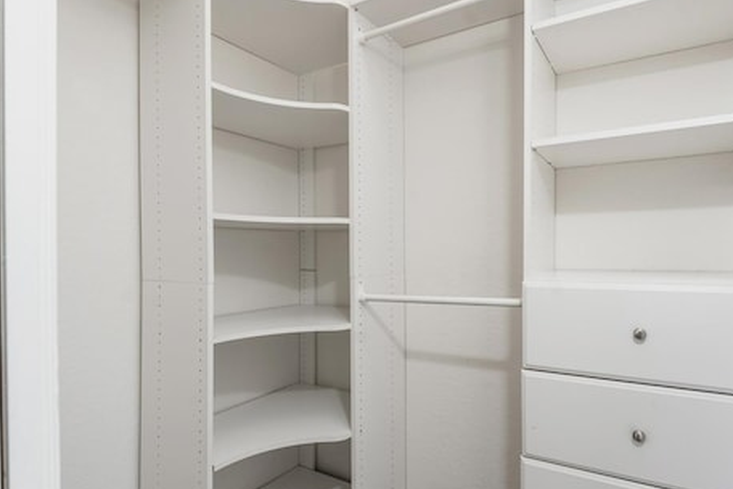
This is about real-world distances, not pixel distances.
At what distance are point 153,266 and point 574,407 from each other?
1.33 m

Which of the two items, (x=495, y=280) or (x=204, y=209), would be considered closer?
(x=204, y=209)

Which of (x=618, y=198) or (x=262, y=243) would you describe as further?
(x=262, y=243)

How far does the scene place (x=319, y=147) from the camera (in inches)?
78.9

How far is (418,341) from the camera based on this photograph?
5.87ft

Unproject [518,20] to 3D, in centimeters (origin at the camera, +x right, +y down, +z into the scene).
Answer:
(56, -82, 155)

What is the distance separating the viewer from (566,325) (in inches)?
43.5

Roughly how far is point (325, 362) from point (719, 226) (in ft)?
5.19

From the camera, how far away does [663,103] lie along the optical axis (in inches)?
50.9

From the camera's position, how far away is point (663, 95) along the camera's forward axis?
1296 mm

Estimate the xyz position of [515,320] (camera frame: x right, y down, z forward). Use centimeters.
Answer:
(55, 28, 156)

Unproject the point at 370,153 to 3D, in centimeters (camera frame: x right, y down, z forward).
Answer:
(2, -33, 162)

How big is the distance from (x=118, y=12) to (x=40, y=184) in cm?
133

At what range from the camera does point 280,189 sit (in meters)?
1.96

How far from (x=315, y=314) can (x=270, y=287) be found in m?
0.28

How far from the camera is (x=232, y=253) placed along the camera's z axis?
176cm

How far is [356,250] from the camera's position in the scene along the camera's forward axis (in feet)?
5.12

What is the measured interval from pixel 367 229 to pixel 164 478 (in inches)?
40.8

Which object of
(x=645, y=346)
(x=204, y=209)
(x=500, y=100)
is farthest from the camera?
(x=500, y=100)

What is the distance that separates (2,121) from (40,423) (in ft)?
0.87

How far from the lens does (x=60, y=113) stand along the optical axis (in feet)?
4.44

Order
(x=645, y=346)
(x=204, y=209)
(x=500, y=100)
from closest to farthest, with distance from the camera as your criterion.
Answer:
(x=645, y=346), (x=204, y=209), (x=500, y=100)
